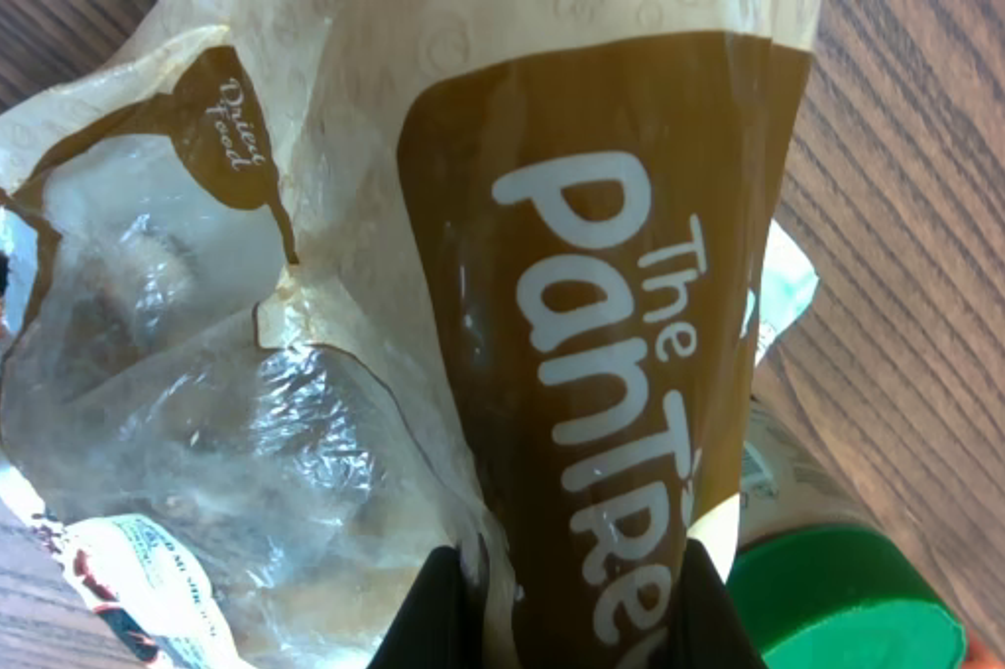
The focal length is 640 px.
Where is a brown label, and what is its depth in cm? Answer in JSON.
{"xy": [591, 158], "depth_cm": 5.8}
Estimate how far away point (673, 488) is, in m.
0.064
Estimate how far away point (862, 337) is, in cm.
20.6
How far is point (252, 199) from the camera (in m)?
0.119
